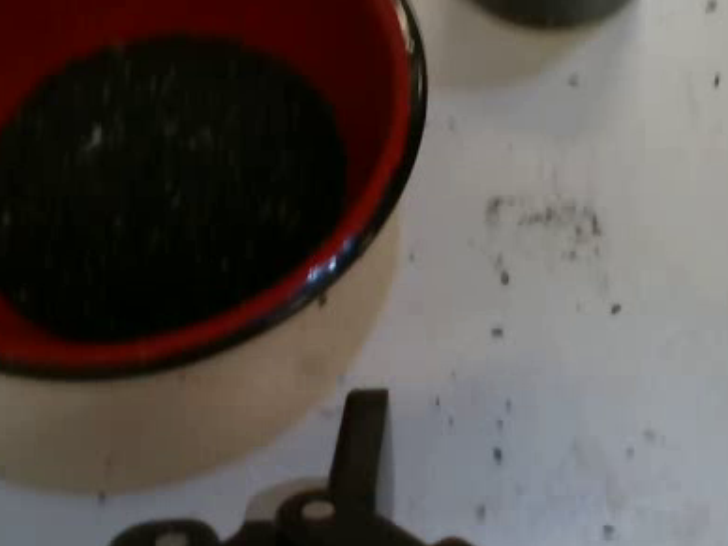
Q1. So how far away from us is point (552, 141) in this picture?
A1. 0.354m.

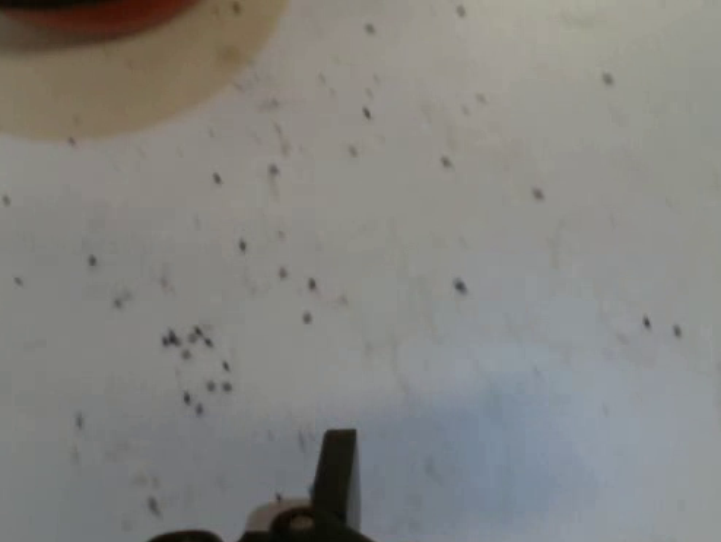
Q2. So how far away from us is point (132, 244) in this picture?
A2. 0.314m.

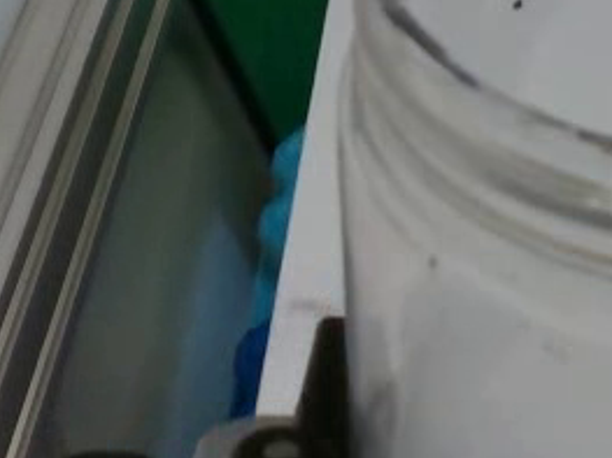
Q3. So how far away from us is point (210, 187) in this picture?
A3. 0.921m.

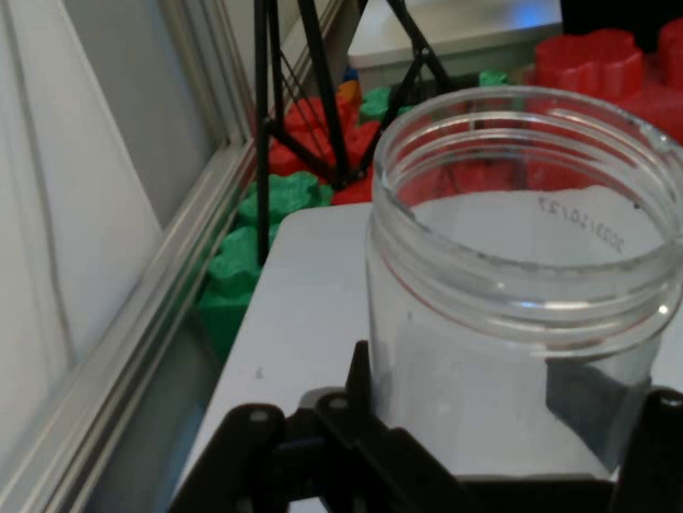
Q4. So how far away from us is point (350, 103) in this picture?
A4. 1.279m.

